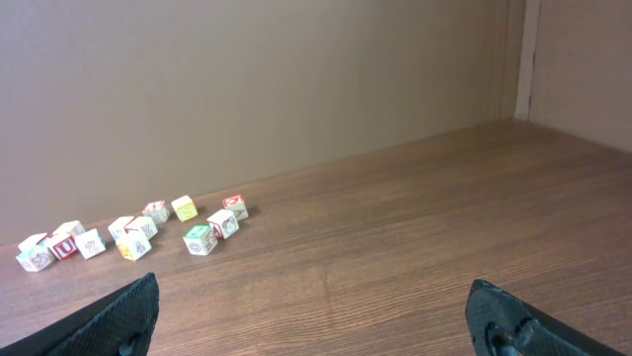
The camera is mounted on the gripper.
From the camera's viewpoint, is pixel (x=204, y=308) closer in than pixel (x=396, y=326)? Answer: no
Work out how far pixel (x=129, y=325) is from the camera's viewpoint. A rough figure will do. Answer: about 0.08 metres
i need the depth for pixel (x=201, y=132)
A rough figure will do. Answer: about 0.57 metres
